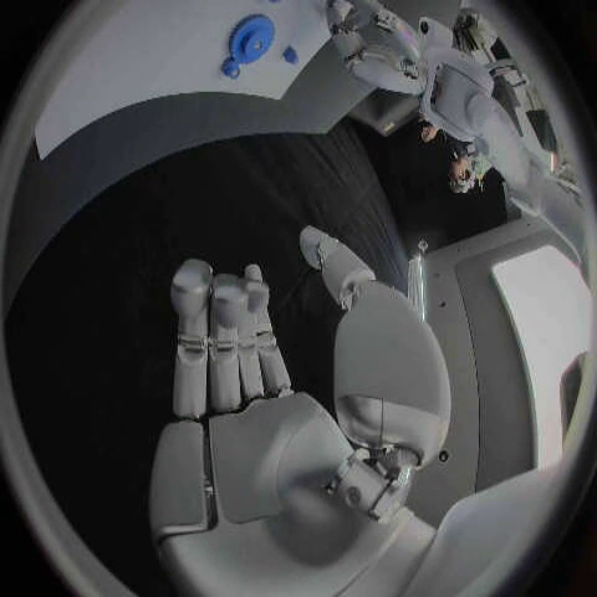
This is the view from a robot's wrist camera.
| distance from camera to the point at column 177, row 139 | 18 cm |
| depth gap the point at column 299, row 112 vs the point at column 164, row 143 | 19 cm |
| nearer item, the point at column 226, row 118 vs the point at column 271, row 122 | the point at column 226, row 118 |
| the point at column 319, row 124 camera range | 50 cm |
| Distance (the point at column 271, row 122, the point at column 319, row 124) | 28 cm |
